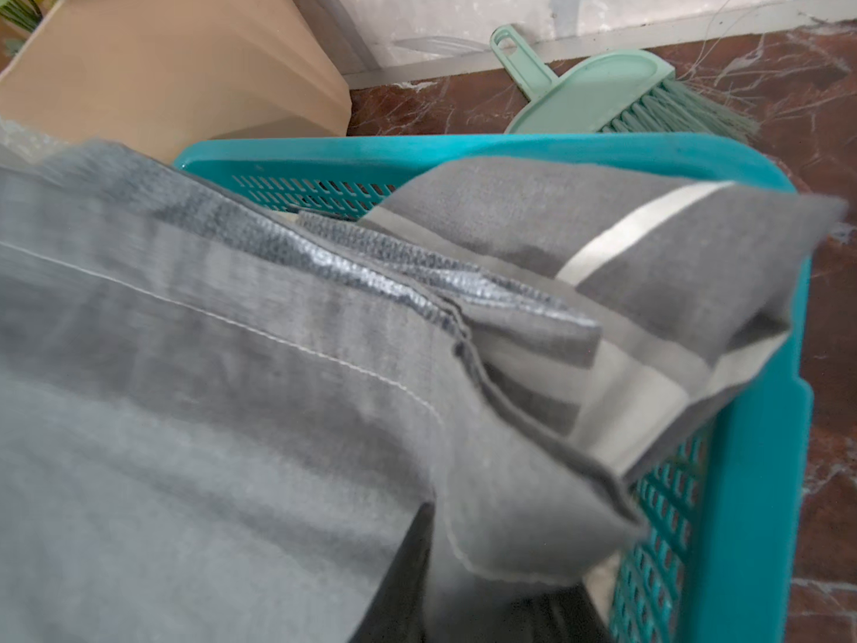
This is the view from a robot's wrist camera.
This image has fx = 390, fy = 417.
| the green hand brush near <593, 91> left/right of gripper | Right |
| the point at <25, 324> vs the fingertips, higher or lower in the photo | Higher |
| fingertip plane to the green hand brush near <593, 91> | 22.6 centimetres |
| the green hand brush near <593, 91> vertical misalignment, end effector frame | 8.3 centimetres up |
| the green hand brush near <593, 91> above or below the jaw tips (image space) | Above |
